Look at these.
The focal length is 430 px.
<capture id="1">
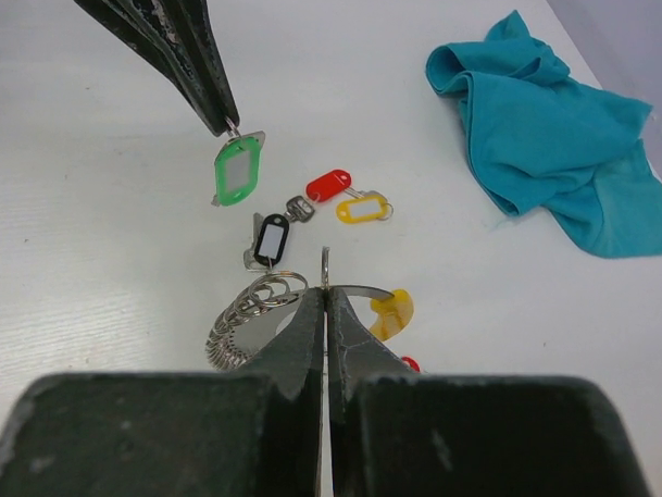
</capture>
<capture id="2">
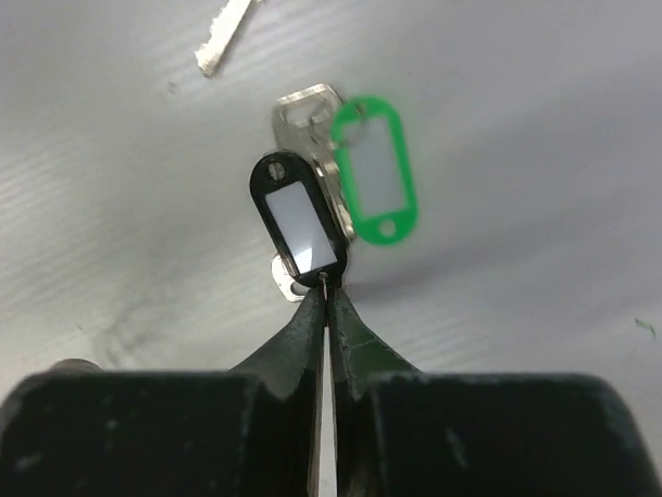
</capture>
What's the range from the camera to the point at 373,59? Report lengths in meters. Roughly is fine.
Approx. 0.13 metres

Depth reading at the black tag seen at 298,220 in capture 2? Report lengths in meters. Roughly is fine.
Approx. 0.14 metres

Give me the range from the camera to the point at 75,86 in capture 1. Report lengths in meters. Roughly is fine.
Approx. 0.36 metres

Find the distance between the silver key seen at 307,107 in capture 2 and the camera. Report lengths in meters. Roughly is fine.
Approx. 0.13 metres

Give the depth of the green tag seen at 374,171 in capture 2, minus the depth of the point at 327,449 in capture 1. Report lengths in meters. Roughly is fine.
0.05 metres

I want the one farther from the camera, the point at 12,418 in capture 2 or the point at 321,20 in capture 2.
The point at 321,20 in capture 2

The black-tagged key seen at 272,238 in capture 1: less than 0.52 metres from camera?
Yes

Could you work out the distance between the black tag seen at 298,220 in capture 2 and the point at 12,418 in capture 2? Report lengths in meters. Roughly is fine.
Approx. 0.11 metres

